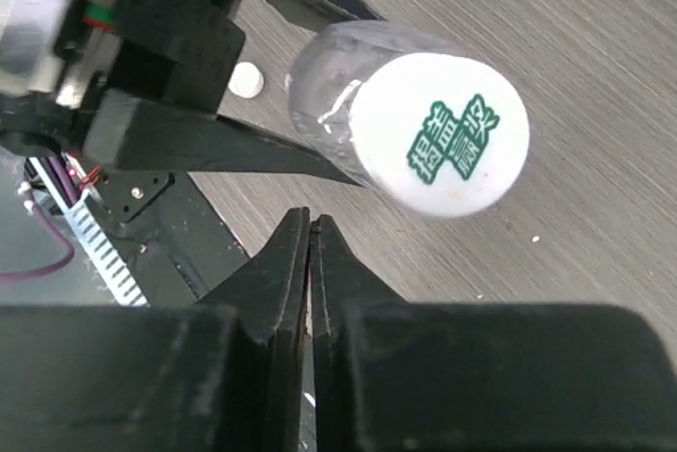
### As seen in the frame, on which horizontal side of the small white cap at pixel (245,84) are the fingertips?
right

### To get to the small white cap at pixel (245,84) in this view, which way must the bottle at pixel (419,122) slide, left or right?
left

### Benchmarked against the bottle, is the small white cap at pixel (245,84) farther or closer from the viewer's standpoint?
farther

